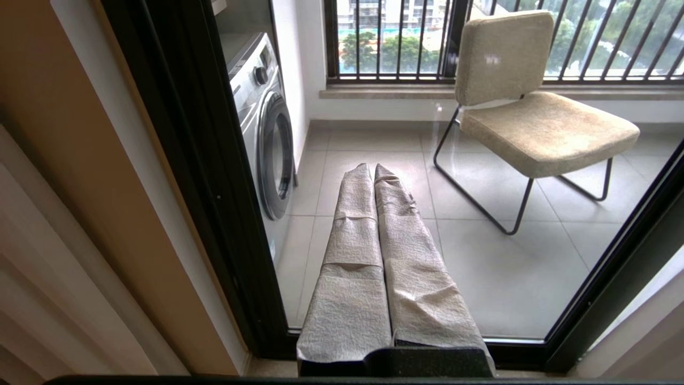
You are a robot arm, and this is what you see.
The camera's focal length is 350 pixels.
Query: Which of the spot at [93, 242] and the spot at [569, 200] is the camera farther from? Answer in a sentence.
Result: Comparing the spot at [569, 200] and the spot at [93, 242], the more distant object is the spot at [569, 200].
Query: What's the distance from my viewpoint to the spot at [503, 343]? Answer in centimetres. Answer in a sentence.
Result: The depth of the spot at [503, 343] is 113 cm.
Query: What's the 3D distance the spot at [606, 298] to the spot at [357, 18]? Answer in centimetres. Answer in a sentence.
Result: The direct distance between the spot at [606, 298] and the spot at [357, 18] works out to 175 cm.
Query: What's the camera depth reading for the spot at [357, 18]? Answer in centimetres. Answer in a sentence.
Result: The spot at [357, 18] lies at roughly 192 cm from the camera.
